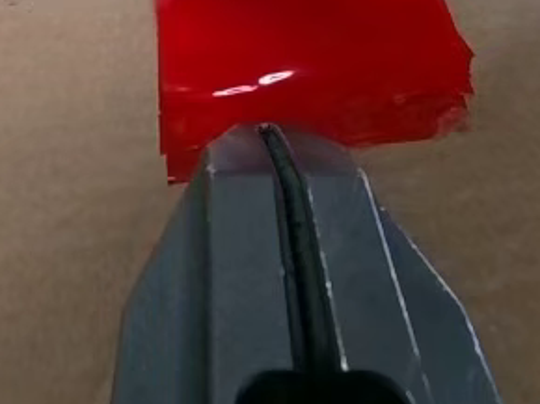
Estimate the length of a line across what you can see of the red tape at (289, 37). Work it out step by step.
Real size: about 4.8 cm
Endpoints: (159, 60), (447, 11)
Size in pixels = sqrt((447 - 159)^2 + (60 - 11)^2) = 292 px
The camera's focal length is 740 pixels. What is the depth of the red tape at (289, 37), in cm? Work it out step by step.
Distance = focal length * real size / size in pixels = 740 * 4.8 / 292 = 12.2 cm
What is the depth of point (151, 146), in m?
0.11
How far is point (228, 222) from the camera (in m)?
0.07
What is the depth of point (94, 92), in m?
0.12
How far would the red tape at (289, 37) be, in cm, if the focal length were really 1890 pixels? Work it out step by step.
Distance = focal length * real size / size in pixels = 1890 * 4.8 / 292 = 31.1 cm
